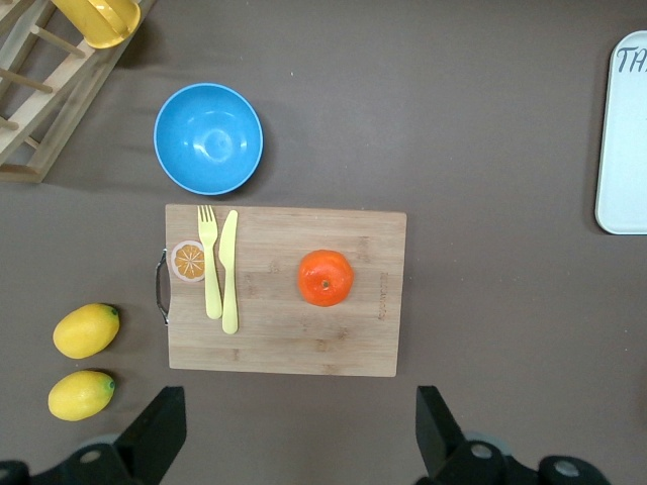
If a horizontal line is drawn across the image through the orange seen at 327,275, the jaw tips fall below it.
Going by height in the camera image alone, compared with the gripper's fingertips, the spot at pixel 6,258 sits higher.
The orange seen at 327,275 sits 0.32 metres from the gripper's fingertips.
